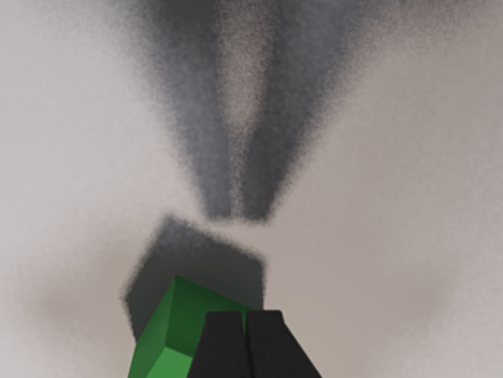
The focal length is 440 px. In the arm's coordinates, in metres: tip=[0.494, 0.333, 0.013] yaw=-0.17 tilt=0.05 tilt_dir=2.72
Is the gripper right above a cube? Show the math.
Cube: at (175, 334)
Going straight down, the gripper lands at: (238, 264)
Gap right in the picture ≈ -0.018 m
Gap up in the picture ≈ -0.005 m
Picture right, in the arm's axes = (cos(yaw), sin(yaw)) = (cos(-0.17), sin(-0.17)) = (0.986, -0.169)
Picture up, in the arm's axes = (-sin(yaw), cos(yaw)) = (0.169, 0.986)
Move = gap right × picture right + gap up × picture up = -0.018 × (0.986, -0.169) + (-0.005) × (0.169, 0.986) = (-0.019, -0.002) m
Goal = tip + move = (0.494, 0.333) + (-0.019, -0.002) = (0.475, 0.331) m
Distance to move = √((-0.019)² + (-0.002)²) = 0.019 m
Lined up (within 0.02 m)? 0.019 < 0.02, so yes
